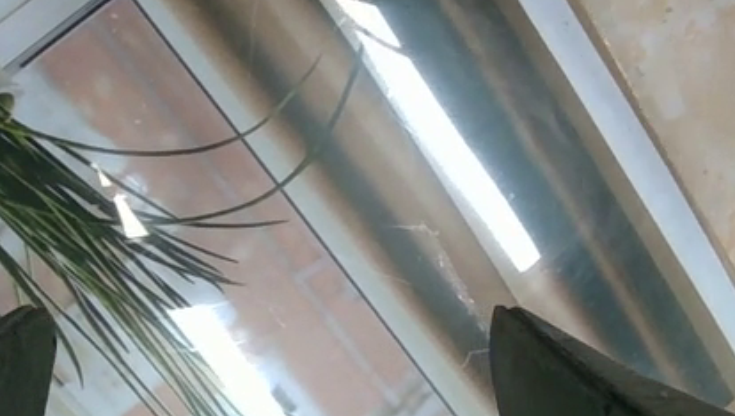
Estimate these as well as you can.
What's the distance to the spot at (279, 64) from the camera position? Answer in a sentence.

Seen from the camera, the spot at (279, 64) lies at a depth of 261 mm.

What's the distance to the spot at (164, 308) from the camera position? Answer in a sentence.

Seen from the camera, the spot at (164, 308) lies at a depth of 253 mm.

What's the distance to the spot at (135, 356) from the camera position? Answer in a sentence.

Seen from the camera, the spot at (135, 356) lies at a depth of 250 mm.

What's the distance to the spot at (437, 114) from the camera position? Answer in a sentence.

Seen from the camera, the spot at (437, 114) lies at a depth of 287 mm.

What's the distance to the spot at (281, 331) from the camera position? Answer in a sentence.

Seen from the camera, the spot at (281, 331) lies at a depth of 270 mm.

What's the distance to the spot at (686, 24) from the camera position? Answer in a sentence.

Seen from the camera, the spot at (686, 24) lies at a depth of 332 mm.

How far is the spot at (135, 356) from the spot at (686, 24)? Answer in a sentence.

Going straight from the spot at (135, 356) to the spot at (686, 24) covers 254 mm.

